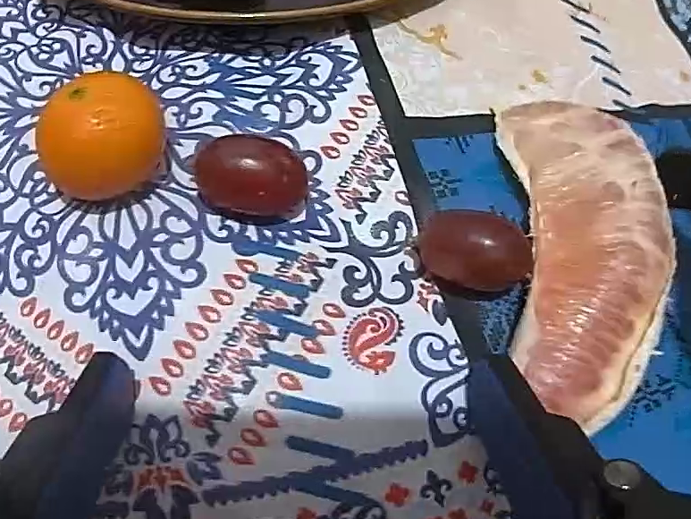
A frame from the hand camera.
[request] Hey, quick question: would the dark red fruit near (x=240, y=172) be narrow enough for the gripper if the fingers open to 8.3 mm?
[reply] no
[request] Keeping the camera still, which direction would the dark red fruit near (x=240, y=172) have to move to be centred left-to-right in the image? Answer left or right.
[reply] right
